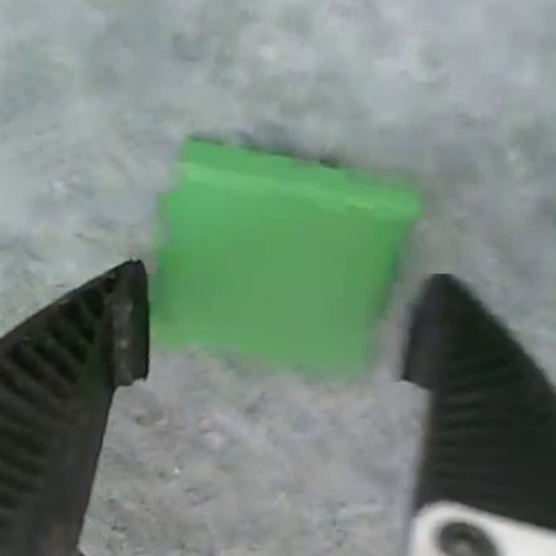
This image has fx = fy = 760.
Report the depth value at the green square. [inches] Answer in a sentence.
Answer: Its depth is about 4.6 inches.
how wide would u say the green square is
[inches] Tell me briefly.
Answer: About 1.5 inches across.
